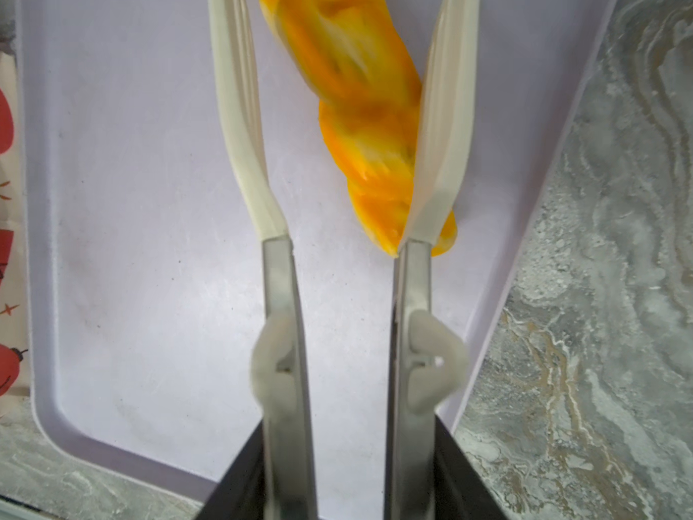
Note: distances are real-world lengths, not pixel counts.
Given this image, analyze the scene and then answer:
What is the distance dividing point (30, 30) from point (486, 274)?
270 millimetres

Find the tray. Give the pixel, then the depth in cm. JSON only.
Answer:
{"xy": [135, 259], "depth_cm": 21.0}

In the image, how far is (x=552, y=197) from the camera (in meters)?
0.163

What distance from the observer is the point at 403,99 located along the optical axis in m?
0.135

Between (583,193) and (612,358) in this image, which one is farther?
(612,358)

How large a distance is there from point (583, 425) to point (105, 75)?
1.055ft

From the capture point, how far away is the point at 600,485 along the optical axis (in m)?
0.205

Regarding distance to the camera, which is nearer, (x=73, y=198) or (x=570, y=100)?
(x=570, y=100)

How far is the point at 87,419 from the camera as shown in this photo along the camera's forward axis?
0.834ft

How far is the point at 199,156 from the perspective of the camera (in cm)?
18.5

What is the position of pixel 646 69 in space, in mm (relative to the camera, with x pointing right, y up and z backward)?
(132, 78, -142)

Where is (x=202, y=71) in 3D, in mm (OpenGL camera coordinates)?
(-74, 90, -172)

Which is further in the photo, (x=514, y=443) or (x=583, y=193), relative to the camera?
(x=514, y=443)

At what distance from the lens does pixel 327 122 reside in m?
0.139

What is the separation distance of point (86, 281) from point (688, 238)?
13.23 inches

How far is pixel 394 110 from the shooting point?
0.135 m

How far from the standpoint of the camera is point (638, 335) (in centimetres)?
17.6

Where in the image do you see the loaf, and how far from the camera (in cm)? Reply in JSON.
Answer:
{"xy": [344, 82], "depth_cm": 13.3}

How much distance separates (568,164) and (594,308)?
72mm
